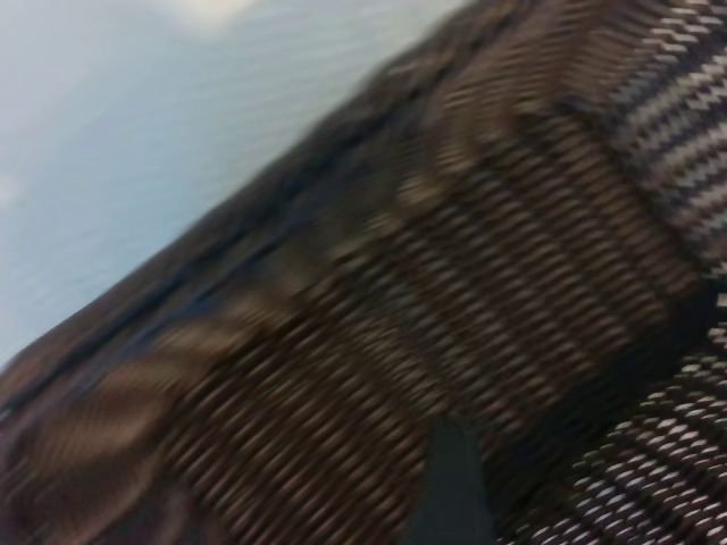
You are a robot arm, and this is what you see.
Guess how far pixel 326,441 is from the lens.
Maybe 10.9 in.
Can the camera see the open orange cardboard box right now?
No
